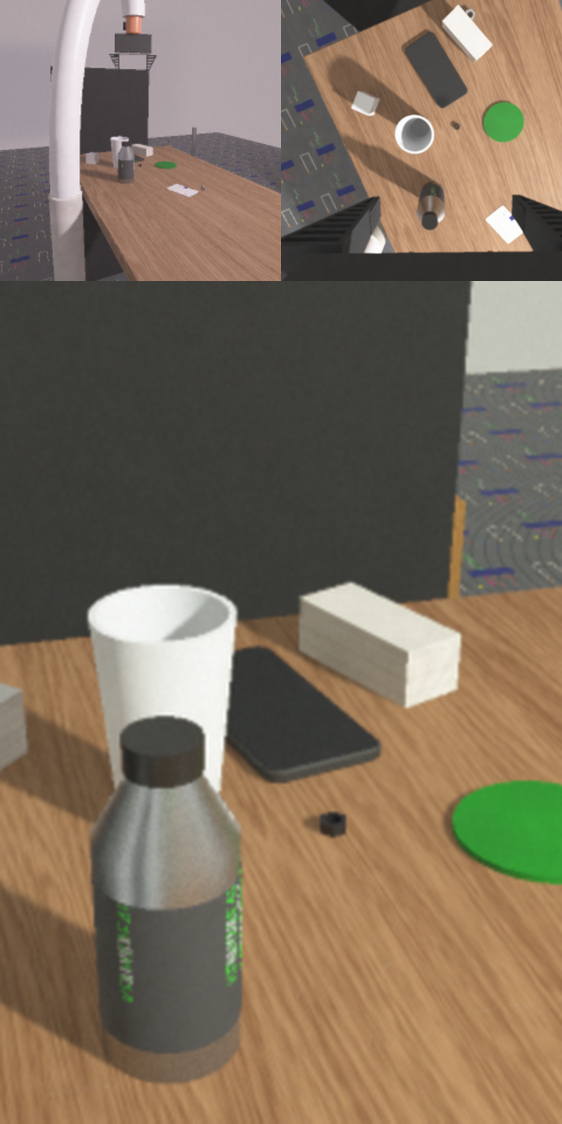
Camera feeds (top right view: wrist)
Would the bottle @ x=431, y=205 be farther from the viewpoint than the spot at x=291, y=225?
no
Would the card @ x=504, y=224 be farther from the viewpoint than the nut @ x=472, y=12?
yes
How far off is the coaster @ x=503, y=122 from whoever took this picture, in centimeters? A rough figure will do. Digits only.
50
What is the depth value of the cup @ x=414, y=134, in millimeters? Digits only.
523
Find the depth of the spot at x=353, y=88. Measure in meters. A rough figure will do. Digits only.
0.52
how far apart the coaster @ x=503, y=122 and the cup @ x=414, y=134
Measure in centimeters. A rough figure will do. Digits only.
20
